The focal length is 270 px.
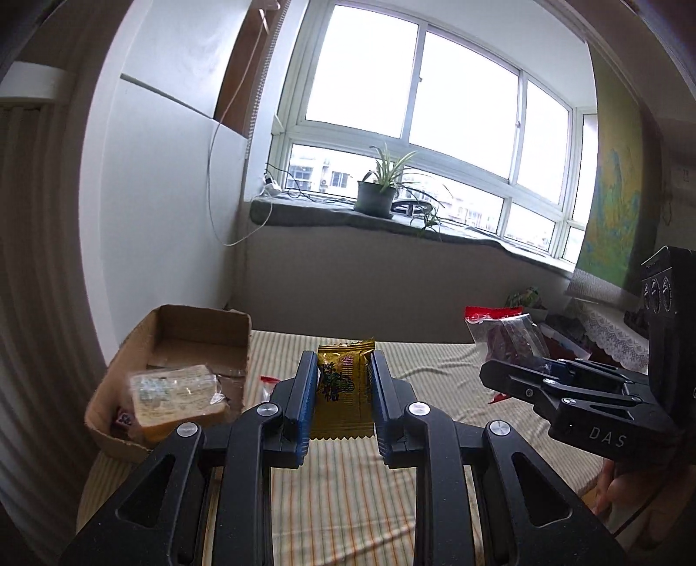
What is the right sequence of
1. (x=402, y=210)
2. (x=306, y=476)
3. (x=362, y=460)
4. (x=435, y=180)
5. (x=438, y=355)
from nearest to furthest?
1. (x=306, y=476)
2. (x=362, y=460)
3. (x=438, y=355)
4. (x=402, y=210)
5. (x=435, y=180)

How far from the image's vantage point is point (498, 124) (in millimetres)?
1374

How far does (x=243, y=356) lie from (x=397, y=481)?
0.277 meters

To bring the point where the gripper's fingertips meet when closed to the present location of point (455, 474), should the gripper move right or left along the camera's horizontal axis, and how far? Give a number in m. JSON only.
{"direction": "right", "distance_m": 0.027}

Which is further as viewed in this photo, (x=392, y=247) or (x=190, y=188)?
(x=392, y=247)

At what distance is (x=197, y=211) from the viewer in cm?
45.8

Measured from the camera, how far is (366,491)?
217mm

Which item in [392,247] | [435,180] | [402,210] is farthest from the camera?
[435,180]

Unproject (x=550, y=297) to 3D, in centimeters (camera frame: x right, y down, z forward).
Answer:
(100.6, 3.6, 100.9)

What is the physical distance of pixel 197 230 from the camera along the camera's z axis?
48.1 centimetres

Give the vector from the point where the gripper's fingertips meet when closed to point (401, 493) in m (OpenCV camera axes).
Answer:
(0.062, 0.178, 0.085)

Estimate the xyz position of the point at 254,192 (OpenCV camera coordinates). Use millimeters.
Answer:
(-319, -354, 891)

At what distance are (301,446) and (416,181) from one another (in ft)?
5.498

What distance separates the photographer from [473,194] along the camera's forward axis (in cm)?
156.5

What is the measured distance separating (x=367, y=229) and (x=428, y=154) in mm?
993

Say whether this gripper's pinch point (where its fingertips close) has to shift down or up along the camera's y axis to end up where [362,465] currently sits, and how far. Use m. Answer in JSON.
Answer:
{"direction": "down", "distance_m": 0.158}

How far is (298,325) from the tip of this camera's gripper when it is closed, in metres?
0.805

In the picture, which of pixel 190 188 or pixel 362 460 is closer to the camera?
pixel 362 460

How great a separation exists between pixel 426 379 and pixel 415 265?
53.0cm

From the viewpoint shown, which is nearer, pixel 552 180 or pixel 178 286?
pixel 178 286

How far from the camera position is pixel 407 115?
133.0 cm

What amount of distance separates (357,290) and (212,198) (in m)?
0.537

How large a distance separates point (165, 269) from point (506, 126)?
210.5 cm

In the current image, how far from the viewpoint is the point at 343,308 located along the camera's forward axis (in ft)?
2.971

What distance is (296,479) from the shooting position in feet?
0.720

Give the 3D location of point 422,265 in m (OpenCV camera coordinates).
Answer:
(0.271, -0.083, 0.881)

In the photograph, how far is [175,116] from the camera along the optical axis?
272mm
